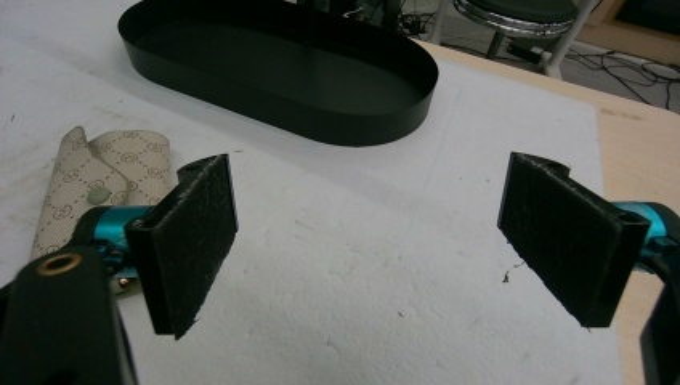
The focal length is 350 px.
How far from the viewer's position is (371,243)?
209mm

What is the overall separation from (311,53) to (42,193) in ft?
0.841

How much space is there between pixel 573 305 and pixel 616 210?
24 millimetres

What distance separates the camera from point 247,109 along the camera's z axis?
0.898 ft

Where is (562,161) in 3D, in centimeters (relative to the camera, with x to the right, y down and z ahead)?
(17.8, -2.5, 27.7)

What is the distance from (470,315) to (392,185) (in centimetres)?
9.7

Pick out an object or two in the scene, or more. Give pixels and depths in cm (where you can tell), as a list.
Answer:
- beige pouch (71, 185): 18.1 cm
- tray (385, 113)

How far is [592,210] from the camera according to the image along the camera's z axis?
73 mm

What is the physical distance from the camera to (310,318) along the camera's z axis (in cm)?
17.5

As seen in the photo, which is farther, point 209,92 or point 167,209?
point 209,92

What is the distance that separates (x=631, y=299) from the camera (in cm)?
19.8

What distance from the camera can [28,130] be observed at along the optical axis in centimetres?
24.9

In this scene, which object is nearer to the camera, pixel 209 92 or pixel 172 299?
pixel 172 299

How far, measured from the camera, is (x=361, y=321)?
176 millimetres

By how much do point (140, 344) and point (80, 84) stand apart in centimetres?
24.4

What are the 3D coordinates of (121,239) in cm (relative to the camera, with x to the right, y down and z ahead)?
(-4.7, 1.0, 7.4)

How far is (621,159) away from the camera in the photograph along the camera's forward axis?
0.995 ft

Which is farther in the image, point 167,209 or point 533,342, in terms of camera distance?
point 533,342
